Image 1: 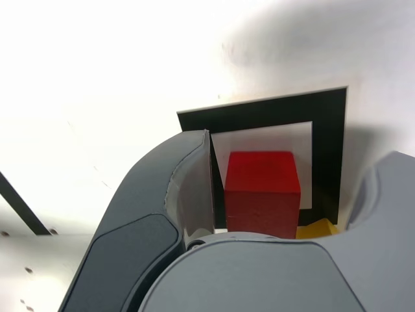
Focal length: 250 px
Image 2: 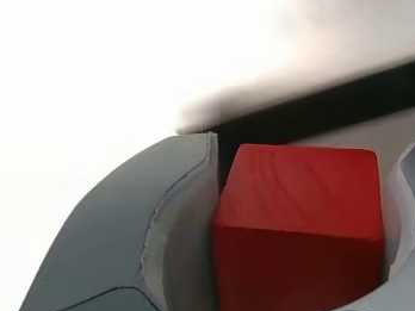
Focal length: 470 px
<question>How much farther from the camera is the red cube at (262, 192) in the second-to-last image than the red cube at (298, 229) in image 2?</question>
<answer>0.031 m.</answer>
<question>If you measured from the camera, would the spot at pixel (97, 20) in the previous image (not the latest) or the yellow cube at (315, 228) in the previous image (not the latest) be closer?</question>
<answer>The spot at pixel (97, 20) in the previous image (not the latest).</answer>
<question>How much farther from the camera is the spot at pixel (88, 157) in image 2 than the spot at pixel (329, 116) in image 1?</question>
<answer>0.033 m.</answer>
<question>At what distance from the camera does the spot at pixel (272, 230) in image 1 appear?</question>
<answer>0.146 m.</answer>
